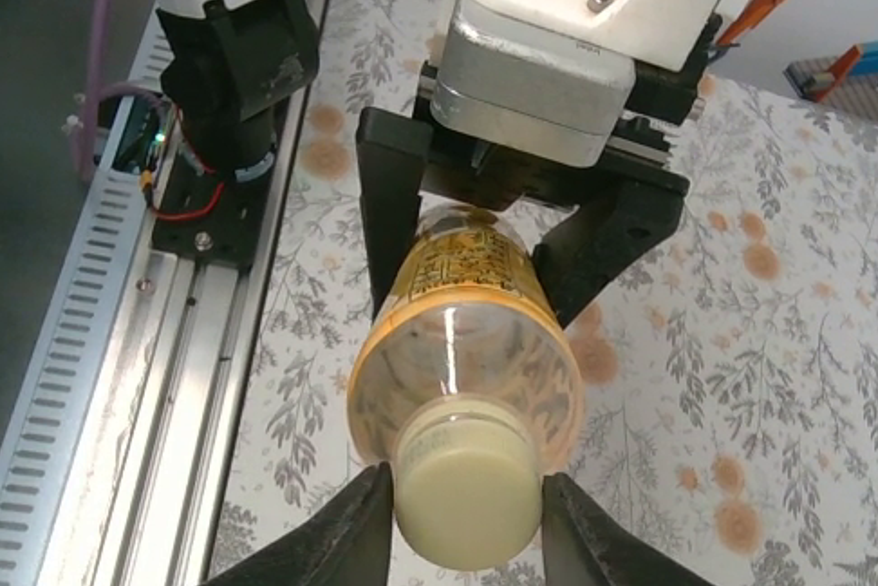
> A curtain is lowered over the photo from its top edge. Which of the bottle at <467, 380> or the cap at <467, 474> gets covered first?
The bottle.
> Taking the top-left corner as the origin, which would have the minimum y pixel coordinate, the cap at <467, 474> or the bottle at <467, 380>?
The bottle.
